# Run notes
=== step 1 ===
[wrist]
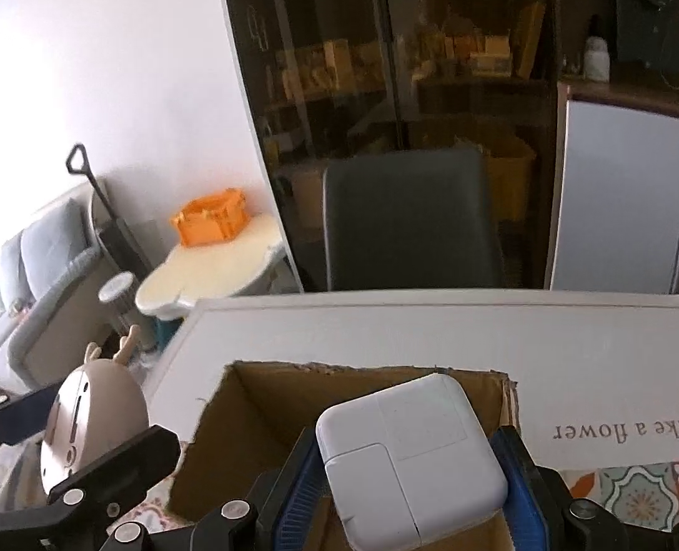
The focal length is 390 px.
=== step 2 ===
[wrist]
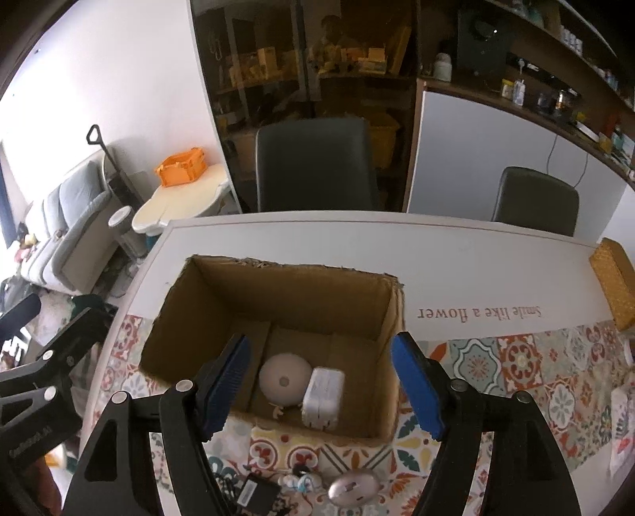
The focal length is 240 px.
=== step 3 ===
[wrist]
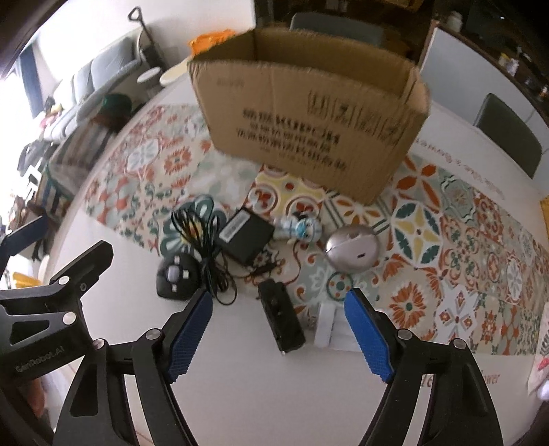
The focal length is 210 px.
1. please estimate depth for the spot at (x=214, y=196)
About 26.2cm.
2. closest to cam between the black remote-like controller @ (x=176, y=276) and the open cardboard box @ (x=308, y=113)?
The open cardboard box.
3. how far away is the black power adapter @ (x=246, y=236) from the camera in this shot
About 20.8cm.
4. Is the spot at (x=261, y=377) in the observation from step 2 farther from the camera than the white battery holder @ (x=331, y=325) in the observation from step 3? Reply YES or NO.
YES.
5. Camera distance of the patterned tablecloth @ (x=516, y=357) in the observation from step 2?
About 28.7cm.
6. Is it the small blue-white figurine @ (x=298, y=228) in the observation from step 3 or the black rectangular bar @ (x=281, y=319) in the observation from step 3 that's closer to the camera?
The black rectangular bar.
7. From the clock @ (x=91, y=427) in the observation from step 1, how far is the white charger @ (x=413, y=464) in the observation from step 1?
About 10.8cm.
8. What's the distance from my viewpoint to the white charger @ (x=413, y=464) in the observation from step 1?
About 8.6cm.
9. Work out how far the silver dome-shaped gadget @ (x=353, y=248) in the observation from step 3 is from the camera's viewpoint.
About 20.1cm.
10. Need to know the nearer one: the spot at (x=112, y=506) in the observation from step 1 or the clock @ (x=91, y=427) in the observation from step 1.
The spot at (x=112, y=506) in the observation from step 1.
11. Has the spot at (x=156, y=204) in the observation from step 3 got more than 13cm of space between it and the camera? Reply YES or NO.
YES.
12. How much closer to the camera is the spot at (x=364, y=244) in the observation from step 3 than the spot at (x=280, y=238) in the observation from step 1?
122.2cm.
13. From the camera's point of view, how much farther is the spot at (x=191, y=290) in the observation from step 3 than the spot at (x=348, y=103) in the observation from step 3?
About 6.4cm.
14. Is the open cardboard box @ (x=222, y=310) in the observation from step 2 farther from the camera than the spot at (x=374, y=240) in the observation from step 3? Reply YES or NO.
YES.
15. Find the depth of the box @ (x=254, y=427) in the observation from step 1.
About 34.0cm.
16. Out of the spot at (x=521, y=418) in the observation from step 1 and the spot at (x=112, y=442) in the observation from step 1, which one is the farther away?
The spot at (x=521, y=418) in the observation from step 1.
